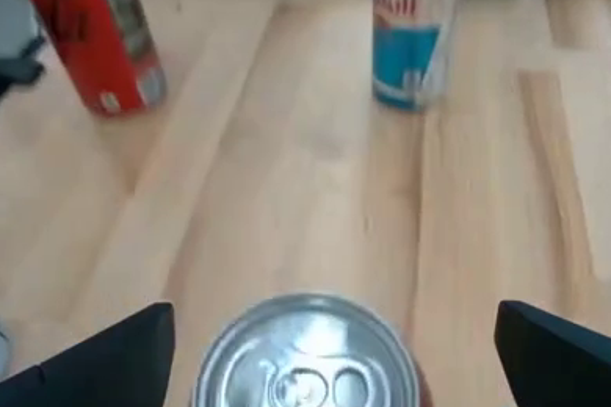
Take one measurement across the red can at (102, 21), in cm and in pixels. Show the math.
Physical size: about 6.3 cm
Endpoints: (50, 39), (142, 8)
Size in the image = sqrt((142 - 50)^2 + (39 - 8)^2) = 97 px
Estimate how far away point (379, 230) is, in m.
0.299
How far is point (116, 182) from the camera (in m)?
0.342
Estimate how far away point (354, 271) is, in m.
0.283
